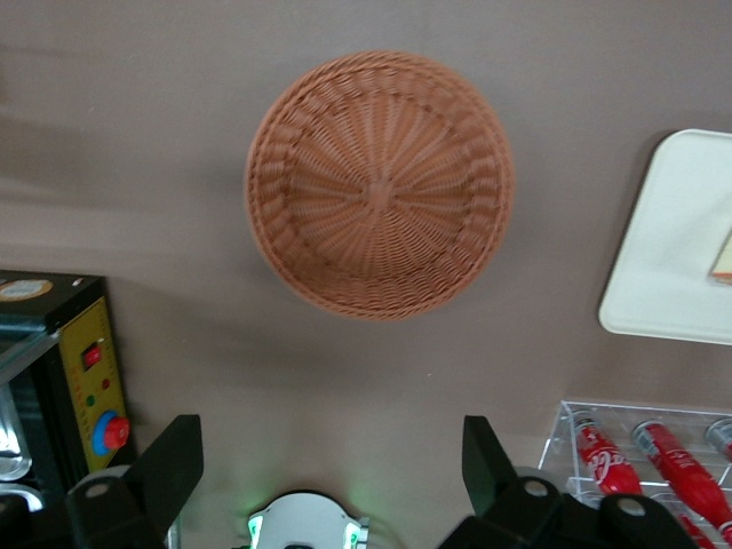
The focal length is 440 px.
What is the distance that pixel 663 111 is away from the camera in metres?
0.50

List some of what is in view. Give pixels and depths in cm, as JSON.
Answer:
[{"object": "tray", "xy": [675, 240], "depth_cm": 55.3}]

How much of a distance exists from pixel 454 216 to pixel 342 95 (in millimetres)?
188

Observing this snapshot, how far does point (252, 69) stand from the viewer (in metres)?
0.48

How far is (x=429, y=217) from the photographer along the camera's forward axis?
1.748ft

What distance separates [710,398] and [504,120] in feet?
1.70

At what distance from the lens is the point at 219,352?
62.2cm

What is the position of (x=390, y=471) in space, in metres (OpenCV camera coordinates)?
(0.034, 0.305, 0.704)

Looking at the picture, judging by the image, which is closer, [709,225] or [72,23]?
[72,23]

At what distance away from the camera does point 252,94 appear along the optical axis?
0.49 metres

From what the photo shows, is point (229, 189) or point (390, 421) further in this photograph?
point (390, 421)

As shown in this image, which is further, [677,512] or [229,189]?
[677,512]

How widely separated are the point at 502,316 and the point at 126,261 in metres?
0.50

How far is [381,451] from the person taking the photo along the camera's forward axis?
0.69 metres

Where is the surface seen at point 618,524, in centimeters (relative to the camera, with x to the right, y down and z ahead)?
(5.1, 5.0, 9.1)

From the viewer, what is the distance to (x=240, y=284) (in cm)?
58.1

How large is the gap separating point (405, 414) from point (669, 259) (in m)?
0.41

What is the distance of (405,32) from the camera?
1.536ft
